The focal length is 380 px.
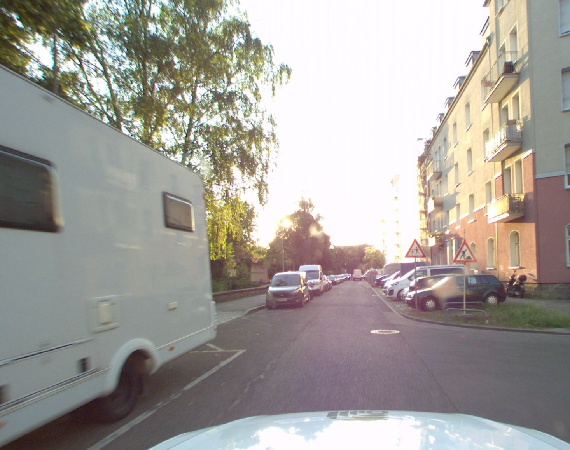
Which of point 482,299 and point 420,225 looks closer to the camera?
point 482,299

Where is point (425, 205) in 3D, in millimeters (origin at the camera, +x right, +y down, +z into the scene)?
(16769, -2324, 42977)

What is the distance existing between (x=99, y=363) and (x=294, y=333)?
21.8 feet

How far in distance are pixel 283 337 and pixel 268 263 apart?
47.2 m

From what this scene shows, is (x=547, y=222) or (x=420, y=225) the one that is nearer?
(x=547, y=222)

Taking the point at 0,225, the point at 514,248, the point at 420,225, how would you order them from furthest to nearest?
the point at 420,225
the point at 514,248
the point at 0,225

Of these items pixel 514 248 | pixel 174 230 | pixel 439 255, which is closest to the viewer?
pixel 174 230

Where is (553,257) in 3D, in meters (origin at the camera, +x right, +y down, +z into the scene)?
(12.29, 1.36, 15.28)

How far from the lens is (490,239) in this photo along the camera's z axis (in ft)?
73.9

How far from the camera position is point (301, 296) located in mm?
18216

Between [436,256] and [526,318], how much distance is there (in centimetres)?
3203

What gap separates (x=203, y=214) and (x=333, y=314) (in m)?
9.22

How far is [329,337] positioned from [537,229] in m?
12.9

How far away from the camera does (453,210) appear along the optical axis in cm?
3141

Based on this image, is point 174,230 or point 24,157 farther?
point 174,230

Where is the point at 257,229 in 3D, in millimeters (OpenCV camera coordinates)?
(-4126, 970, 69359)

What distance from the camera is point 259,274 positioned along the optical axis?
2323 inches

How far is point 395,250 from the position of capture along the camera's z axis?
62.5m

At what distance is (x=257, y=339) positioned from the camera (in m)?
9.33

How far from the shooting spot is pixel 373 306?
1794cm

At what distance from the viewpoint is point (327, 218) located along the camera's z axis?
65.4m

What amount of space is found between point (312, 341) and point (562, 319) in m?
6.72

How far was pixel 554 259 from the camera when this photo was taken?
15259 millimetres
